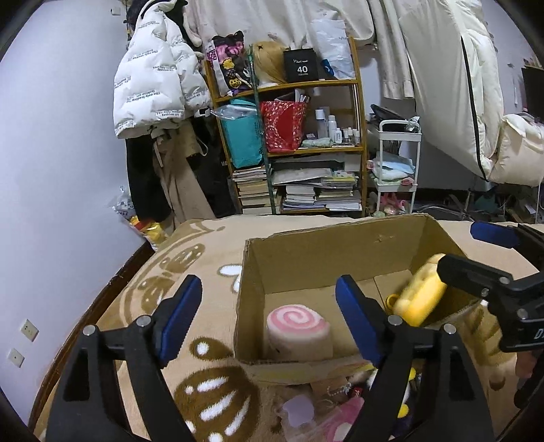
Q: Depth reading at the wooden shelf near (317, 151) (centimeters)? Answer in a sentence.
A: The wooden shelf near (317, 151) sits about 92.0 centimeters away.
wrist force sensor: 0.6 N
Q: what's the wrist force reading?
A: The wrist force sensor reads 0.6 N.
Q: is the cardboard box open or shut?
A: The cardboard box is open.
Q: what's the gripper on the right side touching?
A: a yellow object
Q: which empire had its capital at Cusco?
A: the Inca Empire
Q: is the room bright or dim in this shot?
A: bright, well lit
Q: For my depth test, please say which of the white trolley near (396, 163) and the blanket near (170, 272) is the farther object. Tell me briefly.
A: the white trolley
